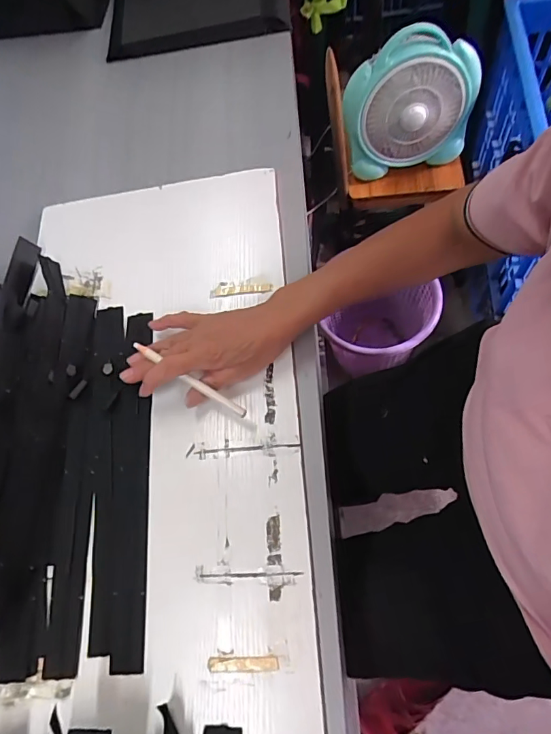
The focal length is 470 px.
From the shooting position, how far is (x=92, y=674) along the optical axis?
408 mm

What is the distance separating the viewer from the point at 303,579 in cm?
41.8

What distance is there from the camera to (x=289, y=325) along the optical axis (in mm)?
465

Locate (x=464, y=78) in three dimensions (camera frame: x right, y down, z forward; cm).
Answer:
(32.7, -50.1, 82.4)

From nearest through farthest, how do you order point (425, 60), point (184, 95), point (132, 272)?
point (132, 272), point (425, 60), point (184, 95)

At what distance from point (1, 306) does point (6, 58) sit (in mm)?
648

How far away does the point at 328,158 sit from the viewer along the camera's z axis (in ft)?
4.318

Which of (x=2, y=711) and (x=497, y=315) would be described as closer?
(x=2, y=711)

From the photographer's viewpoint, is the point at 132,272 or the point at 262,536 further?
the point at 132,272

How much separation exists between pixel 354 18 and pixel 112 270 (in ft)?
4.598

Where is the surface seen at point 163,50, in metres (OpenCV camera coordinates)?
(-0.173, -0.491, 0.736)

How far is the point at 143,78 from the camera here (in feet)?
2.703

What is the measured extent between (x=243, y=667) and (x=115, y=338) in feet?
1.157

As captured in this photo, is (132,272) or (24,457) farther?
(132,272)

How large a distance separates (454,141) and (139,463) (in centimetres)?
83.9

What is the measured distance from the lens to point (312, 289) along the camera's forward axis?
1.525ft

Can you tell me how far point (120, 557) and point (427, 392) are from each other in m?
0.369

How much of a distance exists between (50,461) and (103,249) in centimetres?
33.7

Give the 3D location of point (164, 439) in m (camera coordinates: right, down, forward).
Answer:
(-0.114, 0.074, 0.485)

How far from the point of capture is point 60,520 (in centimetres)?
46.1

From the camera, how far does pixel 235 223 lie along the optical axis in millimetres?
684

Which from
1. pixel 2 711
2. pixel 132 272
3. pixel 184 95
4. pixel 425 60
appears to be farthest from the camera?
pixel 184 95

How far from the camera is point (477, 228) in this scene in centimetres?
42.3
